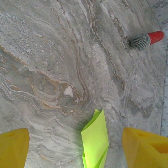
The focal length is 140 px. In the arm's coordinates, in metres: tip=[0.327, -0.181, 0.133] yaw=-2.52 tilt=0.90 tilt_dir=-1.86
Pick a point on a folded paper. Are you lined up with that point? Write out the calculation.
Folded paper: pixel (96, 139)
Spot straight below the gripper: (11, 115)
Error right in the image ≈ 0.166 m
Error up in the image ≈ -0.069 m
Image right, in the arm's axes = (cos(yaw), sin(yaw)) = (cos(-2.52), sin(-2.52)) = (-0.813, -0.582)
Image up, in the arm's axes = (-sin(yaw), cos(yaw)) = (0.582, -0.813)
Move = error right * image right + error up * image up = 0.166 * (-0.813, -0.582) + (-0.069) * (0.582, -0.813) = (-0.175, -0.041) m
Goal = tip + move = (0.327, -0.181) + (-0.175, -0.041) = (0.152, -0.222) m
Distance to move = sqrt((-0.175)^2 + (-0.041)^2) = 0.180 m
Lined up (within 0.02 m)? 0.180 >= 0.02, so no
